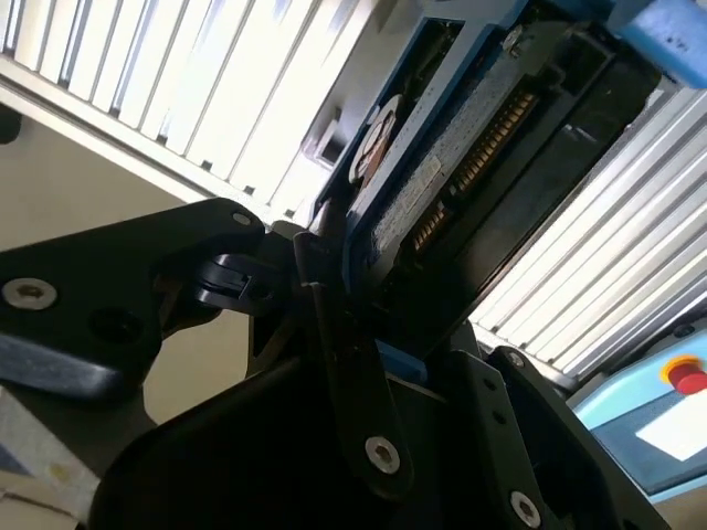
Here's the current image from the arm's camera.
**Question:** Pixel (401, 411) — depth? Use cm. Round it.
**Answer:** About 9 cm

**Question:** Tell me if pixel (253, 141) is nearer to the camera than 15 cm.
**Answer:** No

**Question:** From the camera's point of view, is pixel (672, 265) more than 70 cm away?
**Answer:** No

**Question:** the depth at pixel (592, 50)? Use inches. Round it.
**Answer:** About 3 in

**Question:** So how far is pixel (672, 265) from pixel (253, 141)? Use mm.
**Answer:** About 391 mm

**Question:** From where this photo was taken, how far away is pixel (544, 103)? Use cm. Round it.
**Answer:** About 9 cm

